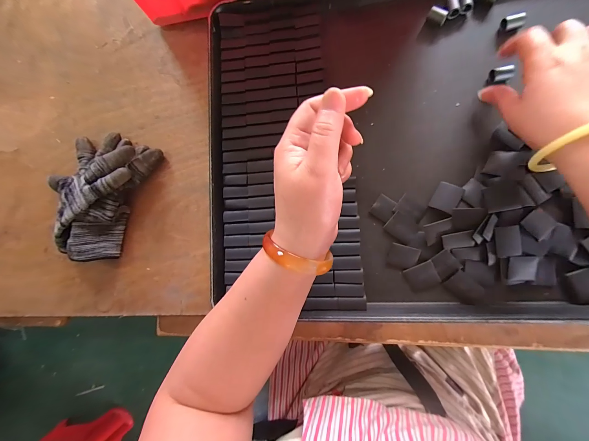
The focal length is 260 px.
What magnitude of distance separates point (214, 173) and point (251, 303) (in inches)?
6.75

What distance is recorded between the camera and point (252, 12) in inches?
12.83

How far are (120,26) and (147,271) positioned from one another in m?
0.36

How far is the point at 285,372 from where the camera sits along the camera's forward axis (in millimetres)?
380

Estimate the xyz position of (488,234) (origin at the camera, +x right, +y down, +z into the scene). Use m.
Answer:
(0.201, 0.015, 0.266)

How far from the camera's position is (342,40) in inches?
12.24

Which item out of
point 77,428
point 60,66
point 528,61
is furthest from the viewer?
point 77,428

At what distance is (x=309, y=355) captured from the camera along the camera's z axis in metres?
0.39

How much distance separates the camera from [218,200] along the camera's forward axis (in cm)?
31.3

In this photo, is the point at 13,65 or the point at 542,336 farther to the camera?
the point at 13,65

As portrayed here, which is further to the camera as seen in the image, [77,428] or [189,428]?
[77,428]

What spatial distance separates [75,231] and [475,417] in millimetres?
562

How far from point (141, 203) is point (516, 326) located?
0.48 m

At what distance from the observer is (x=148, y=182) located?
0.34 m

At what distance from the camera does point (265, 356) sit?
0.24 metres

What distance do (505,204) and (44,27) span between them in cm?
68.9

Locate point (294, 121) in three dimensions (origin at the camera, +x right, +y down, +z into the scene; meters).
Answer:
(0.000, -0.075, 0.195)

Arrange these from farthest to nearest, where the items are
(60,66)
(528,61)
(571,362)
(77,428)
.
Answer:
1. (77,428)
2. (571,362)
3. (60,66)
4. (528,61)

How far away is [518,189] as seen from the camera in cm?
26.5

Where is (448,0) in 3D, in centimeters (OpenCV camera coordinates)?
(17.9, -25.6, 29.9)

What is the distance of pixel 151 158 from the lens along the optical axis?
13.27 inches

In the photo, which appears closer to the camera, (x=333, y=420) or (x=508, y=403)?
(x=333, y=420)

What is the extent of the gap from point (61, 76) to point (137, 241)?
0.29m
